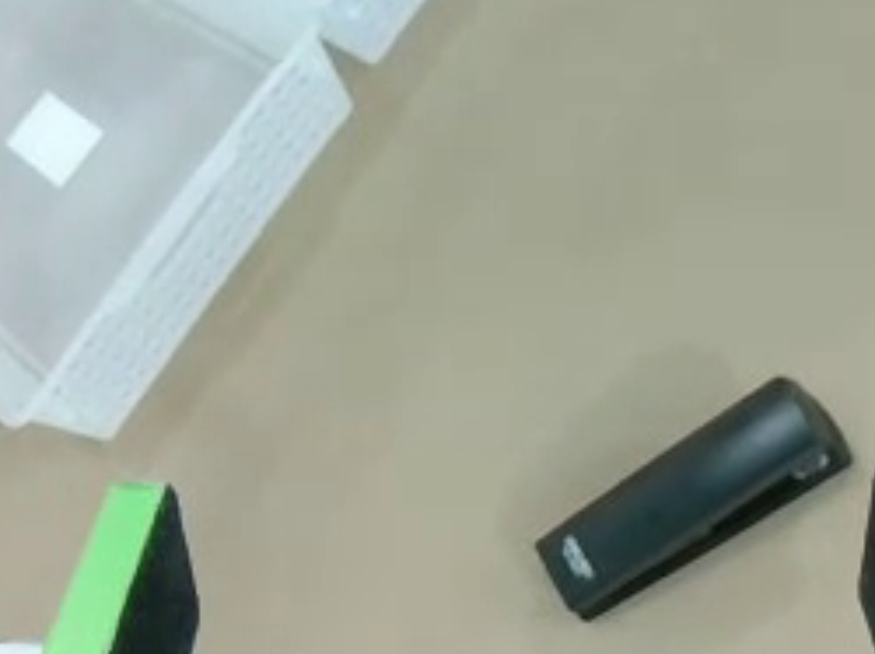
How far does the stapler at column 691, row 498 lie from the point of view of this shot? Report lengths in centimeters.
42.5 centimeters
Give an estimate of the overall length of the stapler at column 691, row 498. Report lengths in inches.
4.6 inches
